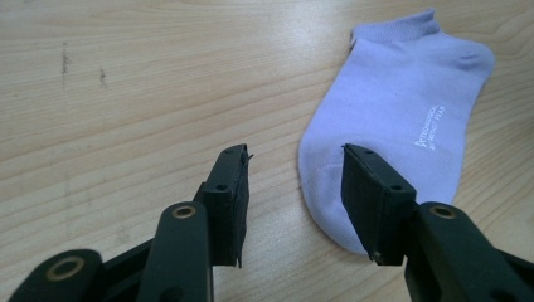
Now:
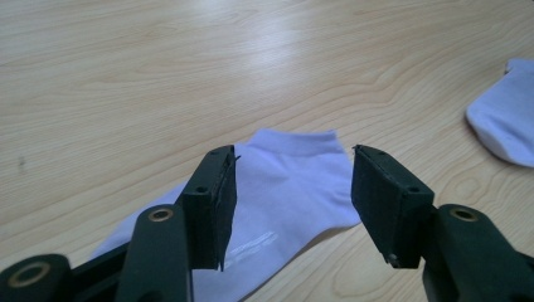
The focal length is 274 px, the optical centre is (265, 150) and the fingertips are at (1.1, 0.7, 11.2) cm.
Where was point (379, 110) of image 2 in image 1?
[505, 62]
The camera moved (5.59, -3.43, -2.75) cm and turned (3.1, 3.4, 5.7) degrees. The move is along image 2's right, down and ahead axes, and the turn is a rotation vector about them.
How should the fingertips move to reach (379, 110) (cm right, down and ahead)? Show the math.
In image 1: (505, 62)
Lens distortion: small
Corrected for the turn = (505, 62) rotated by (-3.1, -3.4, -5.7) degrees = (466, 61)
Parallax in x = 466 − 379 = 87 px
Pixels from centre = 466 − 265 = 201 px
Depth = (focal length × move right − pixels from centre × move ahead) / parallax = (274 × 5.59 − 201 × (-2.75)) / 87 = (1531.66 − (-552.75)) / 87 = 2084.41 / 87 = 24.0 cm
Right of the camera = (x − centre x) × depth / focal length = (379 − 265) × 24.0 / 274 = 10.0 cm
Down from the camera = (y − centre y) × depth / focal length = (110 − 150) × 24.0 / 274 = -3.5 cm
Offset = (right, down, depth) − fingertips = (10.0, -3.5, 24.0) − (1.1, 0.7, 11.2) = (8.9, -4.2, 12.8) cm
If I closed now, would that point be between the fingertips? no
